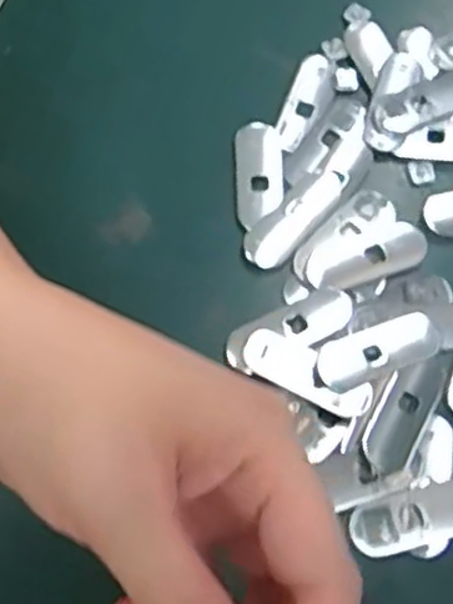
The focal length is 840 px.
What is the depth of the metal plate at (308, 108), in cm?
36.6
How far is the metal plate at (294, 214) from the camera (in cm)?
34.2
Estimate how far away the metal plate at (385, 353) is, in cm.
32.0
